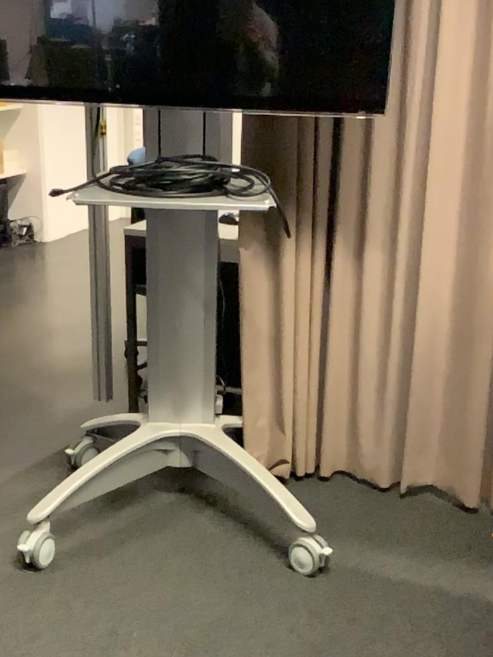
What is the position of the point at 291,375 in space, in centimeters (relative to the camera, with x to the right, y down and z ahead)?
(15, 15, 345)

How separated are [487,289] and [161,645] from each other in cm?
142

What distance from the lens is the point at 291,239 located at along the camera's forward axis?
3327 mm

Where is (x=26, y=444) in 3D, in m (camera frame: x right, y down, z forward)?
(-0.79, 0.42, 3.78)

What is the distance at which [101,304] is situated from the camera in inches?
135

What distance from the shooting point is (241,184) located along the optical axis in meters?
2.90

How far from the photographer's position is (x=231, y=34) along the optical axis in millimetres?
2837

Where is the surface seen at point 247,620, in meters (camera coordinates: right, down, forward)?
(0.00, 0.75, 2.71)

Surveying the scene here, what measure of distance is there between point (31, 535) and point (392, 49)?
172 cm

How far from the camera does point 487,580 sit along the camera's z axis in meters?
2.93

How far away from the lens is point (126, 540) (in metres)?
3.10

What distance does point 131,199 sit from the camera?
9.39 ft

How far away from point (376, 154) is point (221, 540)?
1.23 m

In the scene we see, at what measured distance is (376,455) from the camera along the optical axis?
3.44m

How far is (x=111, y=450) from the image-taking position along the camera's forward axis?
10.3 feet
